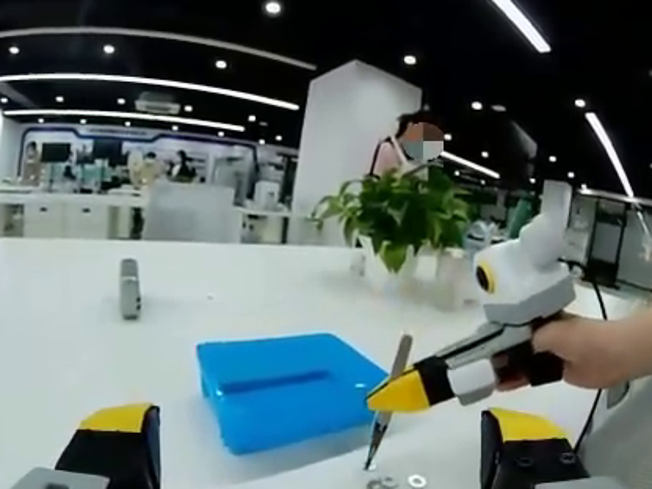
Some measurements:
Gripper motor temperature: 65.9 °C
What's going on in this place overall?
It looks like a bright, modern office or lab with strip lights on a dark ceiling and a few people in the background. In front, someone's hand is holding a grey, white and yellow gripper that grasps a slim tool over a white table, next to some small rings.
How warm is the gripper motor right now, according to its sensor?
The gripper motor is at 65.9 °C.
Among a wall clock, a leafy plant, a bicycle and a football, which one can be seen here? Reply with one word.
Plant
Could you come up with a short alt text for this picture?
A hand-held gripper with a yellow tip holds a thin metal tool beside a blue box on a white table.
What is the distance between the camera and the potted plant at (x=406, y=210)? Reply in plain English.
I'd estimate 742 millimetres.
